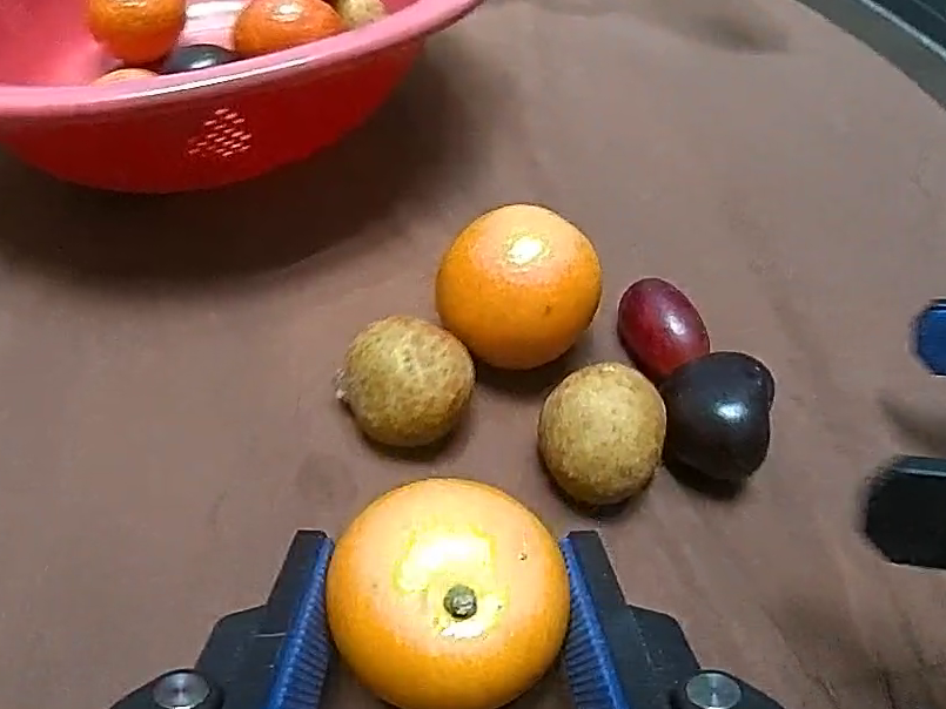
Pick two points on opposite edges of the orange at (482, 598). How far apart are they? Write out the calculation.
Physical size ≈ 3.5 cm
Edge pixels: (326, 598), (569, 598)
Apparent size = 569 − 326 = 243 px
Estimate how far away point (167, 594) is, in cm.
12.9
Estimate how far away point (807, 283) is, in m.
0.199
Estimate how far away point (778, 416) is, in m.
0.168
